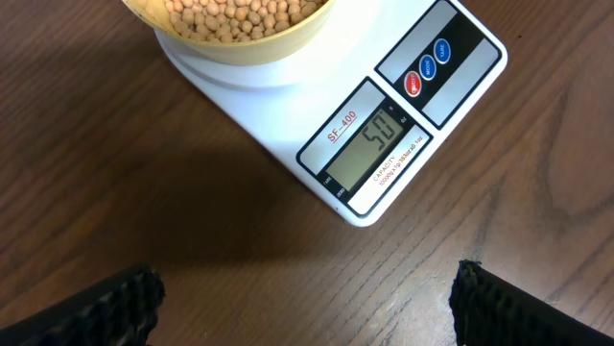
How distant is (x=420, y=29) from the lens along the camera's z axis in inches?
7.49

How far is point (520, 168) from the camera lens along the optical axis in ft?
0.64

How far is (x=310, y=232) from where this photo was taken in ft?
0.61

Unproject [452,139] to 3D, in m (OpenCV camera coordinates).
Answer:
(0.090, -0.021, 0.196)

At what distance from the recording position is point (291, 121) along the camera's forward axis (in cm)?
18.0

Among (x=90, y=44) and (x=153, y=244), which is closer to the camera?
(x=153, y=244)

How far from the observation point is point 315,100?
18.1cm

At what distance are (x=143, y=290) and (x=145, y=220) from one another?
0.358 ft

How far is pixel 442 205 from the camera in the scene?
0.19m

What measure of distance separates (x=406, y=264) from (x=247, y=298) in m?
0.10

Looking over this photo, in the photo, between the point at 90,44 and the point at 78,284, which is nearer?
the point at 78,284

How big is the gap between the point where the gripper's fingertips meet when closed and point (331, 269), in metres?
0.09

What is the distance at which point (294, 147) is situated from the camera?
17.7cm

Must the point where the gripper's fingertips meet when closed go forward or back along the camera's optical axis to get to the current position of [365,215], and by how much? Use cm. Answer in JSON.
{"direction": "forward", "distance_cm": 7.9}

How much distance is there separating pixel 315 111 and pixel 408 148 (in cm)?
5.9

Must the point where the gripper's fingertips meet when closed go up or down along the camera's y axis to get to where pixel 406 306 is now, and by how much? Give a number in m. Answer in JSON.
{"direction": "down", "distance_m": 0.044}

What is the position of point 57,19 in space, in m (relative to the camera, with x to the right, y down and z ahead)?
(-0.171, -0.104, 0.208)

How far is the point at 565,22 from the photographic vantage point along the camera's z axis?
208mm

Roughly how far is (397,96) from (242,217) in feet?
0.39

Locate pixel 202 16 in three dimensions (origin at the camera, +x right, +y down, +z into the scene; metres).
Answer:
(-0.054, -0.080, 0.158)

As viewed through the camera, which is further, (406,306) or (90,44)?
(90,44)

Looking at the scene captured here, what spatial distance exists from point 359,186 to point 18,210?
208 millimetres

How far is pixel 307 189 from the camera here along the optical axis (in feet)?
0.62

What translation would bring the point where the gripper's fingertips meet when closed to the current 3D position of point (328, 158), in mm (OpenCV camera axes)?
(12, -42, 82)

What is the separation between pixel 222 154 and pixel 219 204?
1.21 inches
